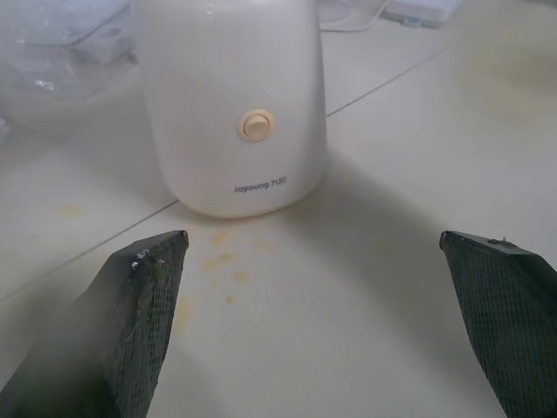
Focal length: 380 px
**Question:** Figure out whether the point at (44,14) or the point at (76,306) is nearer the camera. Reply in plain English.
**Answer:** Between the point at (76,306) and the point at (44,14), the one more in the foreground is the point at (76,306).

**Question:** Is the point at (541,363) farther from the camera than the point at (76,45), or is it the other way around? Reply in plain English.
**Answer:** Between the point at (541,363) and the point at (76,45), the greater distance from the camera belongs to the point at (76,45).

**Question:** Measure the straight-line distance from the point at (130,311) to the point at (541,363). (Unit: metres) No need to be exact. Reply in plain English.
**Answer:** In the real scene, the point at (130,311) and the point at (541,363) are separated by 0.07 metres, point to point.

